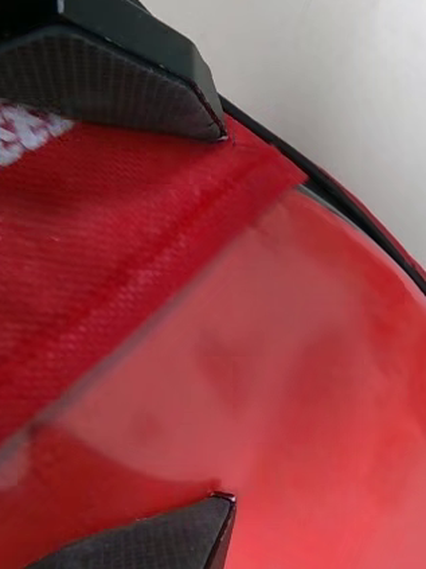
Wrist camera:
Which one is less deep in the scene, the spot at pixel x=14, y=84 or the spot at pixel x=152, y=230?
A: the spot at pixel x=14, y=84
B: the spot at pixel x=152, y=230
A
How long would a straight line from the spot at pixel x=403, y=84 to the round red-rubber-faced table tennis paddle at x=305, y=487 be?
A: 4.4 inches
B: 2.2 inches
A
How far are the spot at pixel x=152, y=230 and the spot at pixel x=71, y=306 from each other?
0.8 inches.
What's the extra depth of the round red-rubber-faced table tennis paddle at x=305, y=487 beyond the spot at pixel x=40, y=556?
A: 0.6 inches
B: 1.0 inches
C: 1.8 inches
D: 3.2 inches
B
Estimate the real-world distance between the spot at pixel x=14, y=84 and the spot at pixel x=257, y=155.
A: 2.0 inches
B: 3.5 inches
A
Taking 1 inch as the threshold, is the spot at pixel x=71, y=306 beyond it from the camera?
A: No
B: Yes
B
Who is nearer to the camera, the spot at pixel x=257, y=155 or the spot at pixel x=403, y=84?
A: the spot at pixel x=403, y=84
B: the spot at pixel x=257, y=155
B
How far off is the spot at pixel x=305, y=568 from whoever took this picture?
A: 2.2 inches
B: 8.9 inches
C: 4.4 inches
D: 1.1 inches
C
